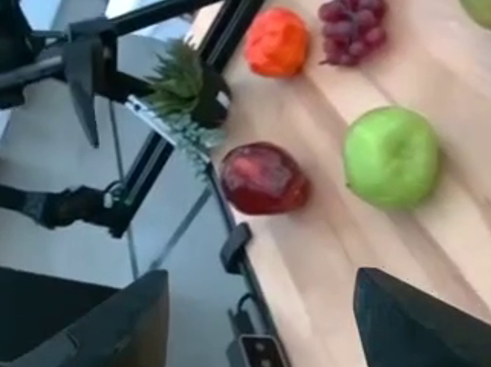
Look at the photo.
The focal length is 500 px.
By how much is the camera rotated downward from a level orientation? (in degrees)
About 34°.
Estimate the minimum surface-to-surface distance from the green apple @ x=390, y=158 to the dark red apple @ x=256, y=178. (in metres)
About 0.102m.
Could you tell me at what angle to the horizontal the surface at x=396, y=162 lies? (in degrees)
About 56°.
